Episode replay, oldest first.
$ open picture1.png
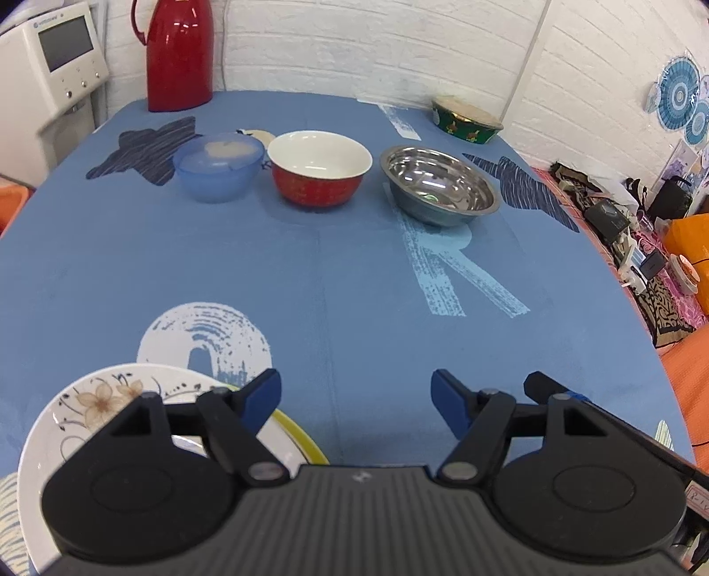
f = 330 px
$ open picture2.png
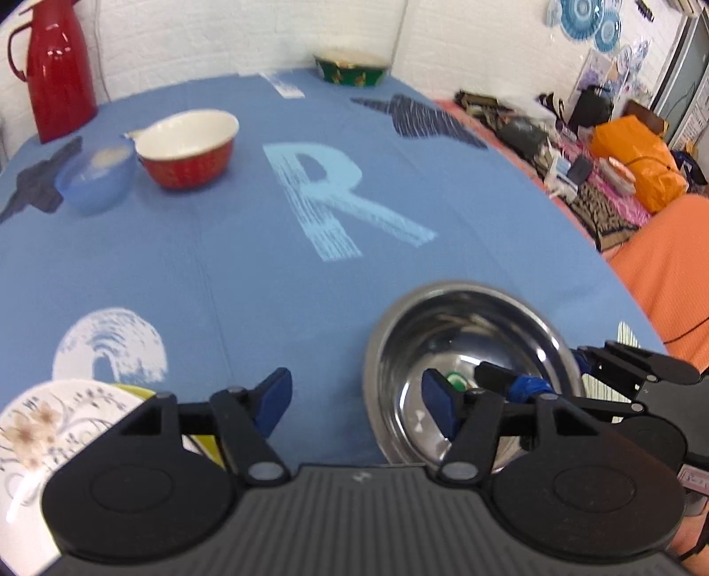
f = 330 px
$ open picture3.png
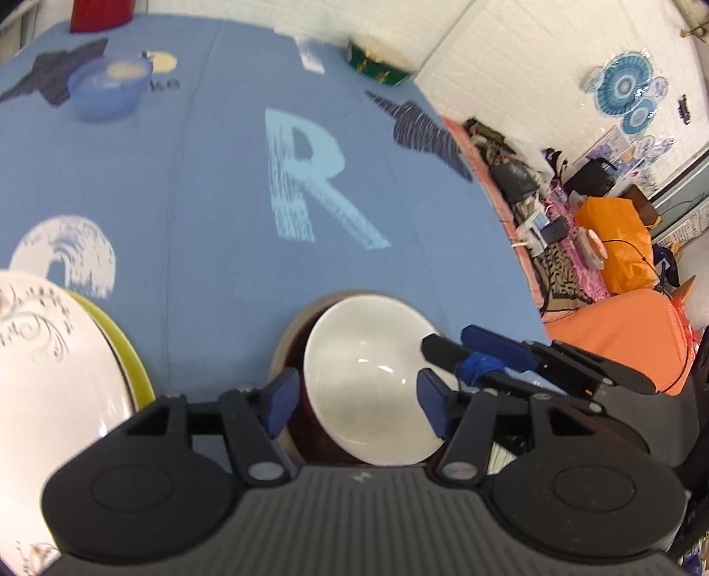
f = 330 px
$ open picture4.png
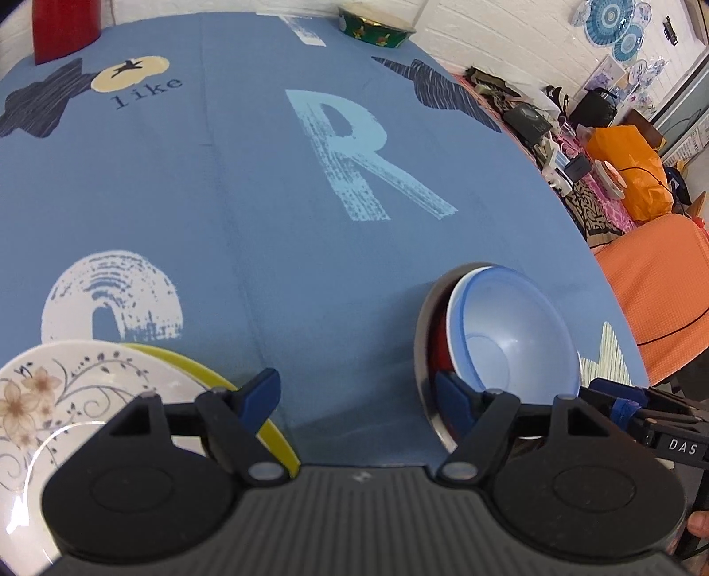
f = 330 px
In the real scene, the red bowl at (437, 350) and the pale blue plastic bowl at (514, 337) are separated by 8.4 centimetres, point to point.
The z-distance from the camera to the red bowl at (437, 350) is 16.4 centimetres.
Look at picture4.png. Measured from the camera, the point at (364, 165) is 28.7 centimetres away.
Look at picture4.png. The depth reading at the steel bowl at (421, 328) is 17.2 centimetres.
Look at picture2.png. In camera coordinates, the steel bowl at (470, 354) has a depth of 20.9 centimetres.
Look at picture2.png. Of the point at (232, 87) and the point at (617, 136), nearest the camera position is the point at (232, 87).
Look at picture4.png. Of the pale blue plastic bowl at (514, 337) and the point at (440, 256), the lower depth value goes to the pale blue plastic bowl at (514, 337).
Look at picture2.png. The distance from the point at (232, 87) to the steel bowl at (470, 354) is 60.4 centimetres.
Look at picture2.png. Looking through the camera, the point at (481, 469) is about 6.0 centimetres away.
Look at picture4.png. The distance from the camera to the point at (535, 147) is 70.7 centimetres.
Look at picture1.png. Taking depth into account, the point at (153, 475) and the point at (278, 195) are 33.2 centimetres apart.
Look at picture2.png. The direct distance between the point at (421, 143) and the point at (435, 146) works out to 2.1 centimetres.
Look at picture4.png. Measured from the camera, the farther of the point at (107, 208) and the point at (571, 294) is the point at (571, 294).
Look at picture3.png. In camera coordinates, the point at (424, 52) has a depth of 63.7 centimetres.
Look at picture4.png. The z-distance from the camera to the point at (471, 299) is 19.2 centimetres.
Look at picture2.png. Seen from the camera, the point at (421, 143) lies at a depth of 42.9 centimetres.
